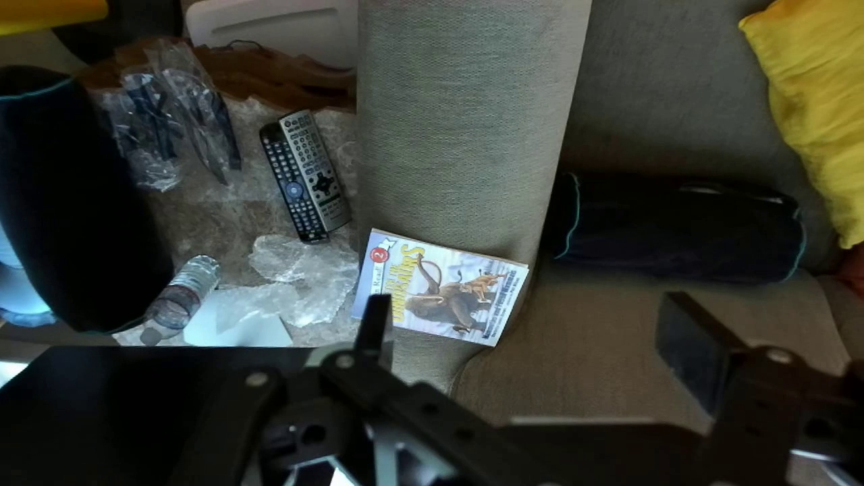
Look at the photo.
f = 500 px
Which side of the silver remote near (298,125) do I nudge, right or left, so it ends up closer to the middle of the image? Left
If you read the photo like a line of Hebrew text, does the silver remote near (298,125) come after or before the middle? After
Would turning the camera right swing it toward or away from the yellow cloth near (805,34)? Toward
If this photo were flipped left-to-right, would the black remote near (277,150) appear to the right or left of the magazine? Right
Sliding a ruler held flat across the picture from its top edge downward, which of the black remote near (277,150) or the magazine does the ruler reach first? The black remote
